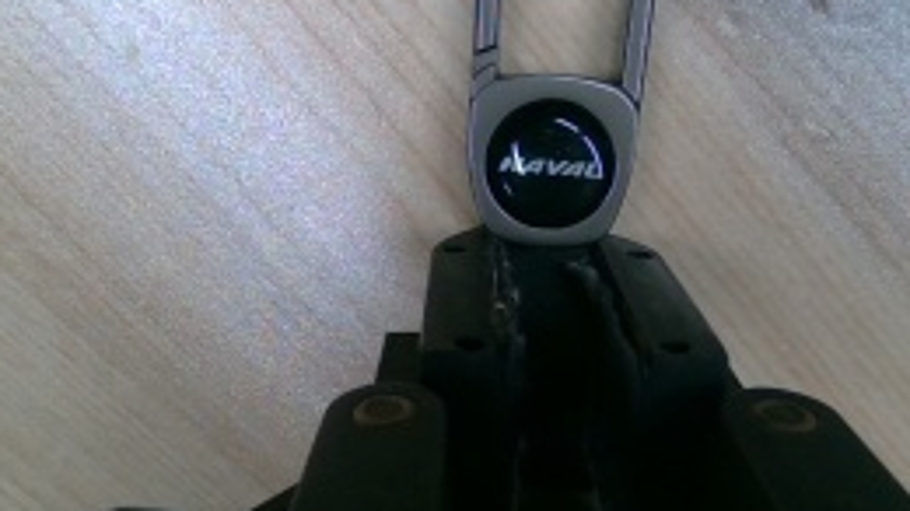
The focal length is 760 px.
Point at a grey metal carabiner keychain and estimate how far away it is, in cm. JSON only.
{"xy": [554, 120], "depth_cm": 8.0}
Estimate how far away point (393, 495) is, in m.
0.062
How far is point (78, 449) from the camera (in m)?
0.117
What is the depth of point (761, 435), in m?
0.068
